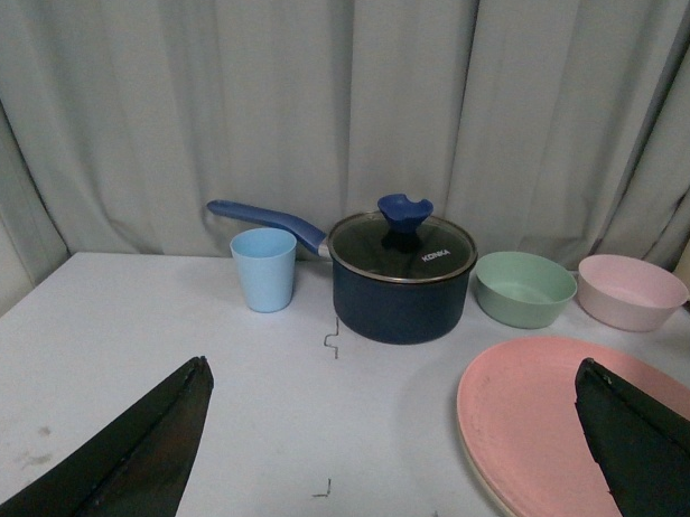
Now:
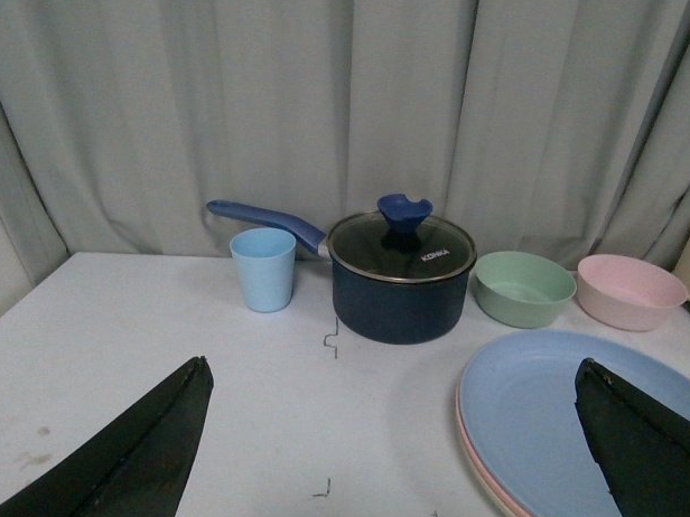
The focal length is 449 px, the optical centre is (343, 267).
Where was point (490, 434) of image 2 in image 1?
[490, 435]
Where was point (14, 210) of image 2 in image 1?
[14, 210]
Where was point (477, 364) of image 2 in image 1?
[478, 364]
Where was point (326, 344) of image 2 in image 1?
[326, 344]
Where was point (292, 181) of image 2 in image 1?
[293, 181]
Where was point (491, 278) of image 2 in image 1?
[491, 278]
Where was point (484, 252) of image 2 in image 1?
[485, 252]
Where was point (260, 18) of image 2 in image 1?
[261, 18]
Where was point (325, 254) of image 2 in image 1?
[325, 254]
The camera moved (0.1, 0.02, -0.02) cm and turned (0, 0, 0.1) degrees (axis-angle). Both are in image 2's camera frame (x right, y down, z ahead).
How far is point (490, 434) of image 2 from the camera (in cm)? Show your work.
In image 1: (490, 435)
Lens distortion: small
Without the rotation = (490, 435) rotated by (0, 0, -0.1) degrees = (490, 435)
Parallax in y = 435 - 434 = 1 px, too small to triangulate
Depth ≈ 37.8 cm
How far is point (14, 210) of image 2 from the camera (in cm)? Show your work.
In image 1: (14, 210)
Lens distortion: small
Without the rotation = (14, 210) rotated by (0, 0, -0.1) degrees = (14, 211)
Parallax in y = 211 - 210 = 1 px, too small to triangulate
Depth ≈ 55.0 cm
